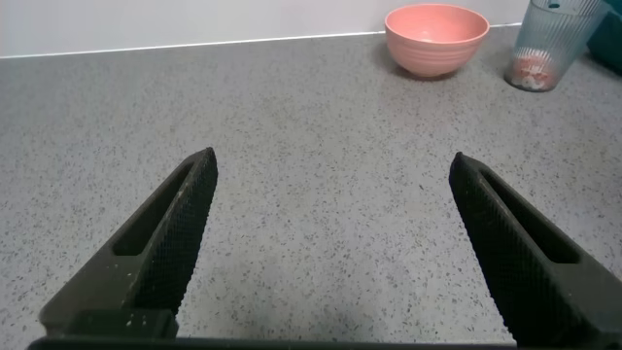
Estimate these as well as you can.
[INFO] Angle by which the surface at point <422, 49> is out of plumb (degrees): 14 deg
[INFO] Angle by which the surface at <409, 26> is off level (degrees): 57 deg
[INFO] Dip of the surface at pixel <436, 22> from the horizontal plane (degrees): 54 deg
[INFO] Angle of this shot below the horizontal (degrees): 46 deg
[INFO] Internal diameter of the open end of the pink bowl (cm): 13.0 centimeters
